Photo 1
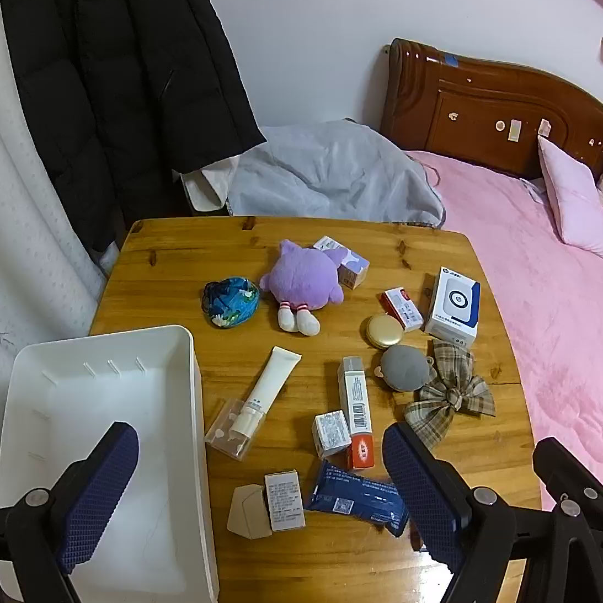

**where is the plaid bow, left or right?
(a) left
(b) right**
(b) right

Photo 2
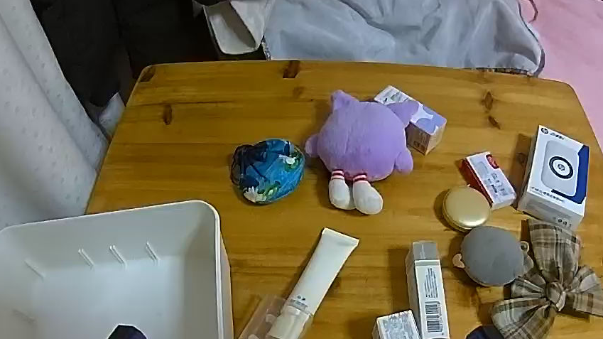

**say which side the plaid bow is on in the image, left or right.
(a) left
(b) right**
(b) right

